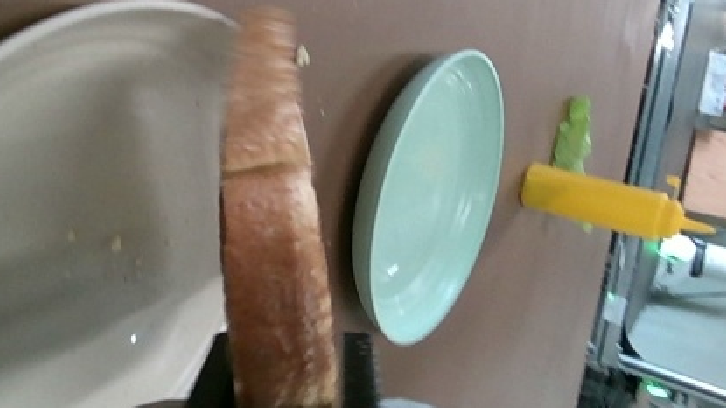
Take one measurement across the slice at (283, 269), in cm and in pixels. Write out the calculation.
Real size: about 2.0 cm
Edges: (224, 277), (326, 264)
Size in pixels = sqrt((326 - 224)^2 + (277 - 264)^2) = 103 px
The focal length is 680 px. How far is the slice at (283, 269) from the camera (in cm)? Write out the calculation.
Depth = focal length * real size / size in pixels = 680 * 2.0 / 103 = 13.2 cm
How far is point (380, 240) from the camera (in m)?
0.44
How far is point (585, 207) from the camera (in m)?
0.70
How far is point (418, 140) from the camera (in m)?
0.46
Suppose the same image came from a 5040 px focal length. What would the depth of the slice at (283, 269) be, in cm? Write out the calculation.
Depth = focal length * real size / size in pixels = 5040 * 2.0 / 103 = 97.9 cm
